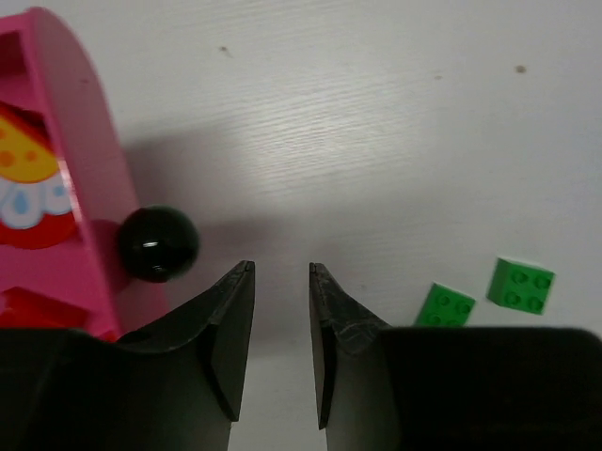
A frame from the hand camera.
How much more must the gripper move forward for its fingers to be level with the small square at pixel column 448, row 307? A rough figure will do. ~4 cm
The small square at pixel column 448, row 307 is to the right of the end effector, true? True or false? True
